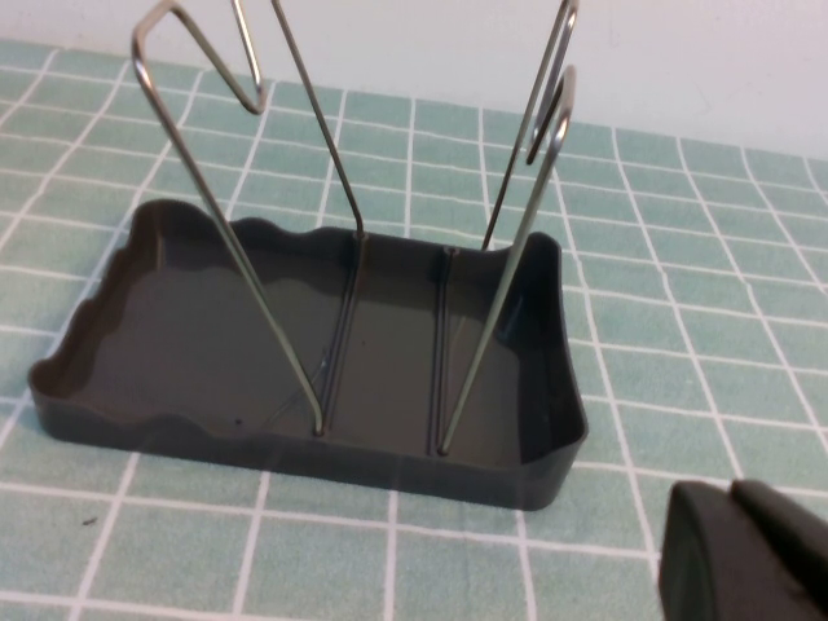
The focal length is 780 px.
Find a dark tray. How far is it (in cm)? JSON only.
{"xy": [168, 365], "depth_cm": 42.6}
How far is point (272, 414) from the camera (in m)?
0.41
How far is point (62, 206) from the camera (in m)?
0.51
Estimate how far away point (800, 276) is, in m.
0.60
